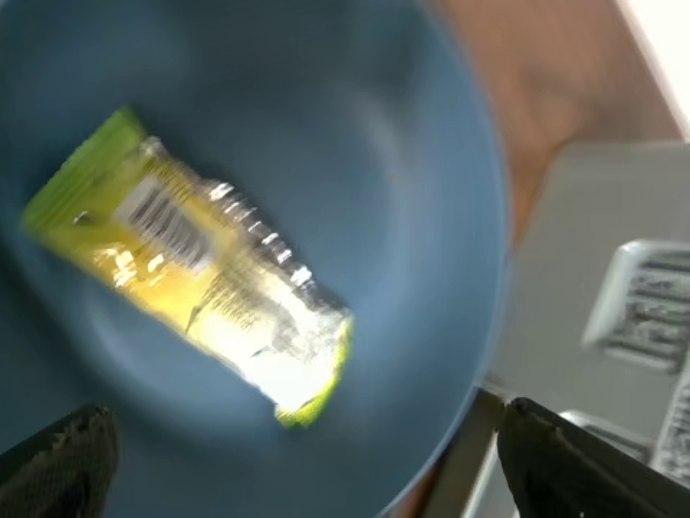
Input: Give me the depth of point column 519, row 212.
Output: About 29.7 cm.
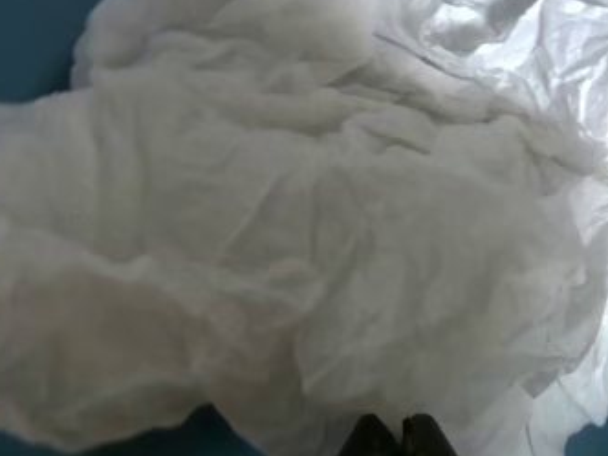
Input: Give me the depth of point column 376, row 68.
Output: About 10.4 cm.
